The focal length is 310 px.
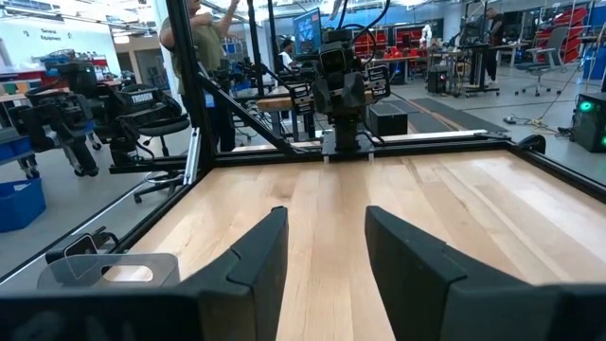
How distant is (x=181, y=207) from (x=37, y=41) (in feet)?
14.250

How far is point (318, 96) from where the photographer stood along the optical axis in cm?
58.5

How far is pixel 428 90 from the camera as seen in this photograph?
16.641 feet

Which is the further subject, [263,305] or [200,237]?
[200,237]

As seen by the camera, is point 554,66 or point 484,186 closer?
point 484,186

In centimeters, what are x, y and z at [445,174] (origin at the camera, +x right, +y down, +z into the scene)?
(29.1, 0.8, 61.8)

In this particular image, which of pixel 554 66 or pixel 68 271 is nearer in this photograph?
pixel 68 271

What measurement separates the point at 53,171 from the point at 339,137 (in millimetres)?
3974

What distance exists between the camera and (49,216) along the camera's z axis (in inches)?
93.24

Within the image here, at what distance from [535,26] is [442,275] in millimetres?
5912

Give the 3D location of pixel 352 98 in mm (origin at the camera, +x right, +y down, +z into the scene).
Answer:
(92, -132, 554)

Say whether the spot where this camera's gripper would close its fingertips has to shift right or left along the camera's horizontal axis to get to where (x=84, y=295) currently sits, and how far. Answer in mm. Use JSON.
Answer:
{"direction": "left", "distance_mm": 35}

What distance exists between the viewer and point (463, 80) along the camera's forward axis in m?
4.865

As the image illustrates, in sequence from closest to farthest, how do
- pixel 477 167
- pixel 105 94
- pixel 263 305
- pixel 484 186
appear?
1. pixel 263 305
2. pixel 484 186
3. pixel 477 167
4. pixel 105 94

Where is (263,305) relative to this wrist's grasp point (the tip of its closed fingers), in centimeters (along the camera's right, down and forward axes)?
(-1.9, 1.0, -4.5)

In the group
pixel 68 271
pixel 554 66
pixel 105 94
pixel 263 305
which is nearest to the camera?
pixel 263 305

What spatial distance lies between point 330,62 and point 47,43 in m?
4.467

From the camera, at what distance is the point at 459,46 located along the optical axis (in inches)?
181.06

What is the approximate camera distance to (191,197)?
62.8 cm

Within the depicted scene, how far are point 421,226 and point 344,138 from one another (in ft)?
1.180

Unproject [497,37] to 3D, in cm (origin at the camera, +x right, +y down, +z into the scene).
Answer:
(290.1, -198.1, 448.8)

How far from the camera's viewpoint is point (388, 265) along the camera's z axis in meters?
0.085

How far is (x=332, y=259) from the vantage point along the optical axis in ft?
1.272

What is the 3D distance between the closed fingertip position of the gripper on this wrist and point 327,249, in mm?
313

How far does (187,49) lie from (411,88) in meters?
5.013

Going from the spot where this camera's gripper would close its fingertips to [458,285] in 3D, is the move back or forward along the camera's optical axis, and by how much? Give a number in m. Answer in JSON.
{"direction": "back", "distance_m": 0.052}

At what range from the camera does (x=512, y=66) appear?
4797 mm
